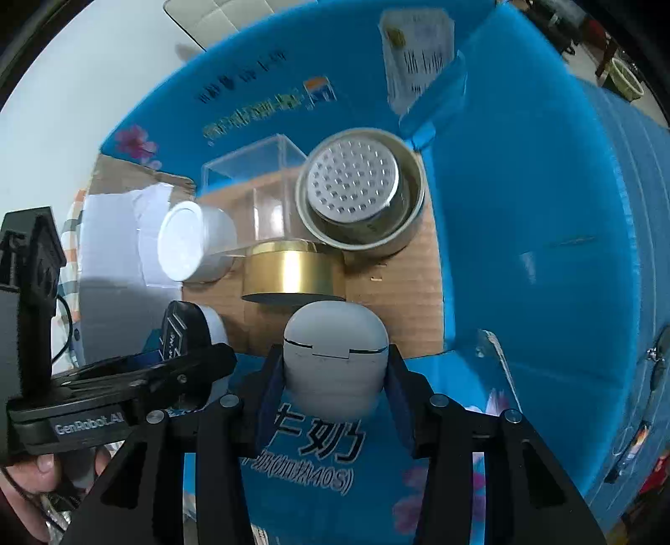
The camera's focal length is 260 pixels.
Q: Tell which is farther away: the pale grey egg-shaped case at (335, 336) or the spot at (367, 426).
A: The spot at (367, 426).
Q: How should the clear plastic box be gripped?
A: Gently, by its sides, without squeezing hard
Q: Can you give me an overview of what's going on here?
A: A black gripper is holding a smooth white rounded object over a blue container with cardboard inside. Around it are a clear plastic box, a metal cup with a perforated piece, a gold round item and a white round-topped item. Part of a person's hand shows at the lower left.
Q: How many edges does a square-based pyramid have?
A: Eight edges
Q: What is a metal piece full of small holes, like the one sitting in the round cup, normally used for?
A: It is normally used to let liquid drain through while holding back solids.
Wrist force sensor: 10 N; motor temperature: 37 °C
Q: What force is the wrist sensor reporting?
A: The wrist sensor is reporting a force of 10 N.
